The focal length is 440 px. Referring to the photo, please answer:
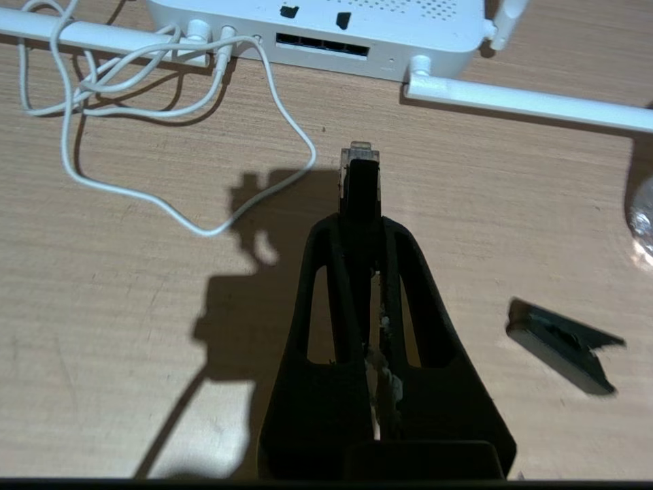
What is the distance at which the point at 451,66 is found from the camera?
0.260 meters

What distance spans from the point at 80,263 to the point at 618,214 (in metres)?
0.313

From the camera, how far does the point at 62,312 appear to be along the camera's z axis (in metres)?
0.220

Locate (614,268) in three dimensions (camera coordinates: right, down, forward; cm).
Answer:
(17.3, 1.4, 26.7)

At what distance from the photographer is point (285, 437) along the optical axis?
72 millimetres

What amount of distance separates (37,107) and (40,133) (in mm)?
17

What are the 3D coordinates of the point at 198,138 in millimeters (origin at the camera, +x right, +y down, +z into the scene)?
(-73, -61, 252)

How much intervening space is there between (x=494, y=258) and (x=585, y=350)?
2.61 inches

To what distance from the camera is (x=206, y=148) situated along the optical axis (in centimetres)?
25.1

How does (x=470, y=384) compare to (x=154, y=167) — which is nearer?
(x=470, y=384)

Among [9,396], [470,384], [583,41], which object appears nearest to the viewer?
[470,384]

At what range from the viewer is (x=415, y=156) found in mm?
266

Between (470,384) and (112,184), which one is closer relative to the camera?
(470,384)

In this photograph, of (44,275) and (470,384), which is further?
(44,275)

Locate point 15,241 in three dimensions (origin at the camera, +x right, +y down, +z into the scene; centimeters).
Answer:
(-16.2, -0.2, 22.6)

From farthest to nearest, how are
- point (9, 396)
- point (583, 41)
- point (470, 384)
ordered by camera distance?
point (583, 41)
point (9, 396)
point (470, 384)

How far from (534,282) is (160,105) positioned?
0.788 ft

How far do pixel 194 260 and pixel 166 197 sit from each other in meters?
0.039

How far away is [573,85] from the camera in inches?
12.00

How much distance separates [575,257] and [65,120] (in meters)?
0.298

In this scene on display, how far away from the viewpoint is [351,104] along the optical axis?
27.0cm

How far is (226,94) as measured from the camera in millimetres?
262

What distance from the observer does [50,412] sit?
21.0 centimetres
